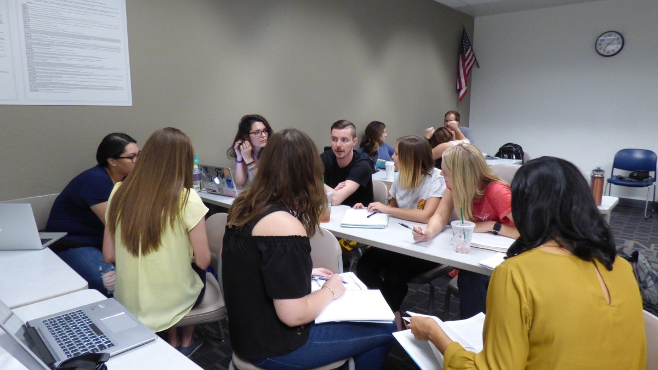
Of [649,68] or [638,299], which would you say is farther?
[649,68]

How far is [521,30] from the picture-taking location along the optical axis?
264 inches

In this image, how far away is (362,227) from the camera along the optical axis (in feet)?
7.53

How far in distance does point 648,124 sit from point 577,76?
1167 millimetres

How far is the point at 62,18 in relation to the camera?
9.06 ft

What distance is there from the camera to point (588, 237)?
3.37 ft

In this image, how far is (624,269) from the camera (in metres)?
1.06

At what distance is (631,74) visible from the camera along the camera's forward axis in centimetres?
589

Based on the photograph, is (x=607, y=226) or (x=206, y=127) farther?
(x=206, y=127)

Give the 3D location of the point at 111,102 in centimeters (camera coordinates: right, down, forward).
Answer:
(-158, -60, 303)

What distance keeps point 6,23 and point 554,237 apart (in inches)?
123

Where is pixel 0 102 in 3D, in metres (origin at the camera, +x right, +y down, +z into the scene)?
(-2.00, -0.50, 2.55)

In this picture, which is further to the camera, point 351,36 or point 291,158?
point 351,36

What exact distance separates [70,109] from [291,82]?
207 centimetres

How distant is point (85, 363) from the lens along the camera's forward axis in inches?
36.6

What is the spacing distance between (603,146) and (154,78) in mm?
6192

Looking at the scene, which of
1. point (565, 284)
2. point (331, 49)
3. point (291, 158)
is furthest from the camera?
point (331, 49)

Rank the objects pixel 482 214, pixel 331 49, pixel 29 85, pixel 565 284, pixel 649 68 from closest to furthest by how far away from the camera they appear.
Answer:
pixel 565 284
pixel 482 214
pixel 29 85
pixel 331 49
pixel 649 68

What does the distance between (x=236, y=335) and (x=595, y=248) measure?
3.57ft

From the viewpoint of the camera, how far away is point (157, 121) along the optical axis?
332 cm

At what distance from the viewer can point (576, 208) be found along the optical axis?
1.05 metres

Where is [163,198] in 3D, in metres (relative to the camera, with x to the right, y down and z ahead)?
(-0.69, 0.05, 1.73)

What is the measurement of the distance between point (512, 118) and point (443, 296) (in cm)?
490
